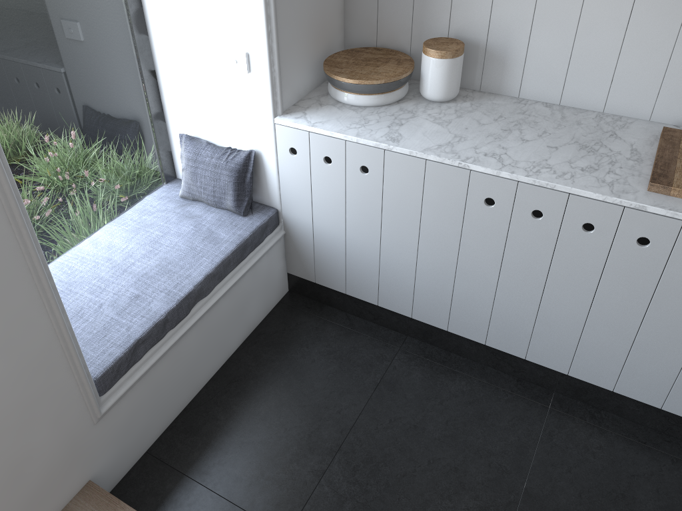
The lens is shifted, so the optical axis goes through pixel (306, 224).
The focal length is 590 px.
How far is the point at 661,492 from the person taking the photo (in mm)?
1909

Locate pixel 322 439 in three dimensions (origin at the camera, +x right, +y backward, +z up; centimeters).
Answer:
(6, -212, -78)

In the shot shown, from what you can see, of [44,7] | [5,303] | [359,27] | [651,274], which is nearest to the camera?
[5,303]

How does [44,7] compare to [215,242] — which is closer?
[44,7]

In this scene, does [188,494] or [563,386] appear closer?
[188,494]

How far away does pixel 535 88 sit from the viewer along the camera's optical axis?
224 cm

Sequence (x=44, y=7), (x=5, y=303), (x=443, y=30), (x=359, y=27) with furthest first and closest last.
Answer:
(x=359, y=27)
(x=443, y=30)
(x=44, y=7)
(x=5, y=303)

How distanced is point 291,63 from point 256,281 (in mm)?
893

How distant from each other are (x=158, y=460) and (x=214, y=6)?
1627 mm

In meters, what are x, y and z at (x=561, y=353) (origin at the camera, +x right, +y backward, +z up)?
(0.92, -2.12, -0.47)

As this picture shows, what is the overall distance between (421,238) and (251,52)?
92 centimetres

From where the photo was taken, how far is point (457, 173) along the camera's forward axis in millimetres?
1947

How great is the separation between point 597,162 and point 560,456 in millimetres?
1010

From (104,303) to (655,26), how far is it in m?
2.06

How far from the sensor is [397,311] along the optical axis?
2444mm

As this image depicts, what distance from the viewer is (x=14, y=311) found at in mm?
1447

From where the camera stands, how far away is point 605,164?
6.12 ft

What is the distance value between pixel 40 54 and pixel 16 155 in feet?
1.15

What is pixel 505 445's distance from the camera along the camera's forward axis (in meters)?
2.07

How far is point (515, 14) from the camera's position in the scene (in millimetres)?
2134

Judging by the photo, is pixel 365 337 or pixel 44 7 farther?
pixel 365 337

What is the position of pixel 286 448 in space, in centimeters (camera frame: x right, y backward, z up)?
(-7, -210, -80)

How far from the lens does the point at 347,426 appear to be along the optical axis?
2.16 metres
